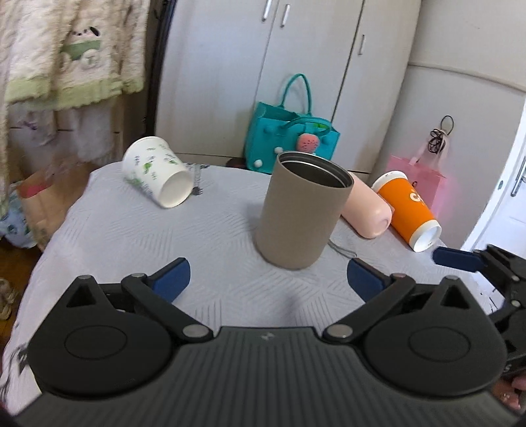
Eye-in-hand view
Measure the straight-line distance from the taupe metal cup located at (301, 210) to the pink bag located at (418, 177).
0.88 m
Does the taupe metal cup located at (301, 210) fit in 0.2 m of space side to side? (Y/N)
Y
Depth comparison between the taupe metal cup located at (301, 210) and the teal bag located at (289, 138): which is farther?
the teal bag
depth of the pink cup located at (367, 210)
0.31 m
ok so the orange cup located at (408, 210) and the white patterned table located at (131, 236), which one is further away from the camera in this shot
the orange cup
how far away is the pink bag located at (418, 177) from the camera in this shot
0.86 m
